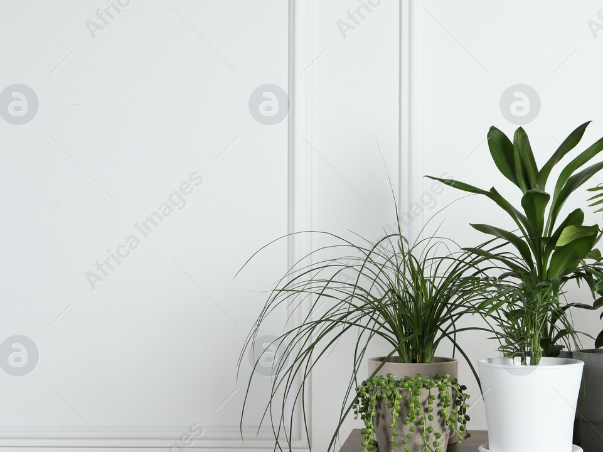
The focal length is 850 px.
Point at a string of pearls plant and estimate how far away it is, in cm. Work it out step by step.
Position in the image: (413, 416)
Edges: (355, 411), (465, 423)
Span in pixels = √((465 − 355)² + (423 − 411)²) = 111 px
Physical span ≈ 15.4 cm
Depth = focal length × physical span / span in pixels = 850 × 15.4 / 111 = 117.9 cm
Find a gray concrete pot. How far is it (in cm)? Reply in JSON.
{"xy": [403, 429], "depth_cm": 118.1}
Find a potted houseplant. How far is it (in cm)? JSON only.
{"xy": [536, 301], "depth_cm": 115.9}
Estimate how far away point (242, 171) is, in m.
1.582
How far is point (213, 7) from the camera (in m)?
1.597
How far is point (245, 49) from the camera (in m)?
1.590
